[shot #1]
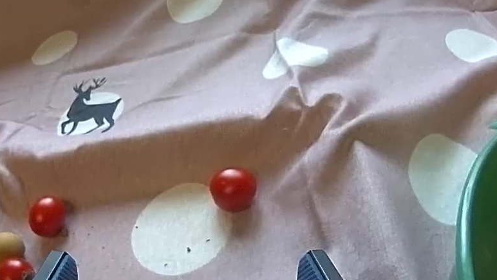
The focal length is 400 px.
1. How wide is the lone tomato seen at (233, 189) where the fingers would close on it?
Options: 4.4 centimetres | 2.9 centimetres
2.9 centimetres
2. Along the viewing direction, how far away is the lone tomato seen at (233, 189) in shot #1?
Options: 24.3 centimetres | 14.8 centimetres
24.3 centimetres
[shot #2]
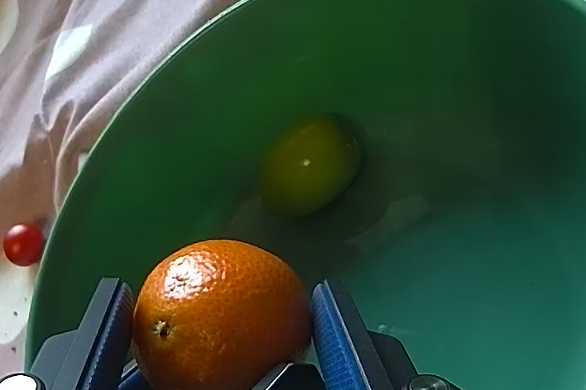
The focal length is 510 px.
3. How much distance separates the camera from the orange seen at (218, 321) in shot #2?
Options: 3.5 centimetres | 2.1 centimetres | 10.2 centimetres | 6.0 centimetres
10.2 centimetres
